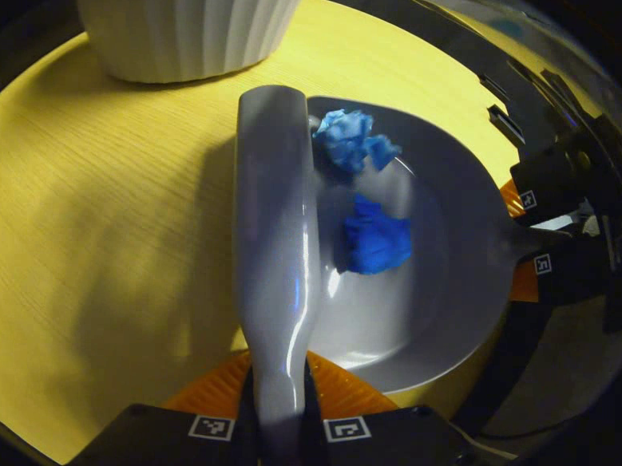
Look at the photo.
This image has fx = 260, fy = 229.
Q1. Does pixel (259, 411) fall at a range of less than 1 inch from the camera?
A1. No.

Q2. Find the depth of the yellow counter @ (75, 227).
A2. About 5.2 inches.

Q3. Is pixel (395, 305) farther from the camera than pixel (390, 58), or is it the other way around?
A3. I'd go with pixel (390, 58).

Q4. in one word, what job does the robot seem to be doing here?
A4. scooping

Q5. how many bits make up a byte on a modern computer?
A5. eight bits

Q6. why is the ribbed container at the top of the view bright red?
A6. it isn't red, the ribbed container is white.

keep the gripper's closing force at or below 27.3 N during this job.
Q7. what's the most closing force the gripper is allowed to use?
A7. 27.3 N

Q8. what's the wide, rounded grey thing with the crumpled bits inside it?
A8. a grey scoop or pan

